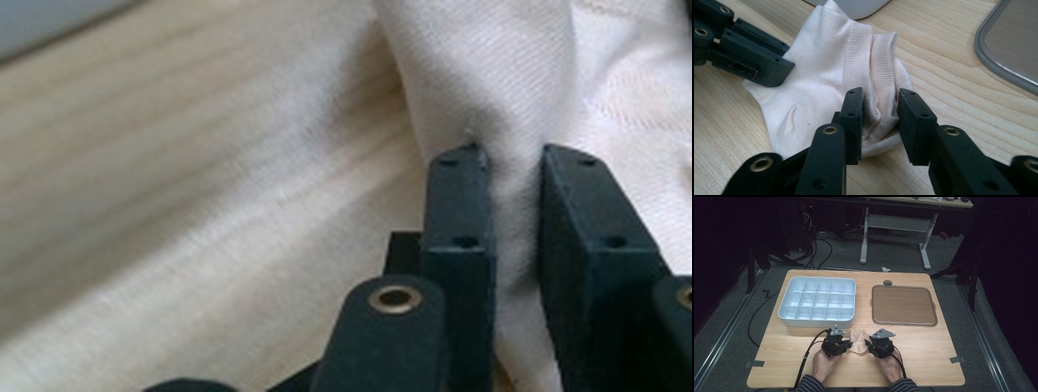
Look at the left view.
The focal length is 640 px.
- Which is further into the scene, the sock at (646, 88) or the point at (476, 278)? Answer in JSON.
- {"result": "sock at (646, 88)"}
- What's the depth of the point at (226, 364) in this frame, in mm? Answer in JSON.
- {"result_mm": 103}
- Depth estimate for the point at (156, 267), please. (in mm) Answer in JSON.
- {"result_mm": 108}
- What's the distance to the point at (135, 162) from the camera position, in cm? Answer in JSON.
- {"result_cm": 11.4}
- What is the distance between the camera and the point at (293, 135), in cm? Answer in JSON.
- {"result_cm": 11.9}
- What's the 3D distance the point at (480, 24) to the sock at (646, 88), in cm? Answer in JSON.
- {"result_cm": 3.7}
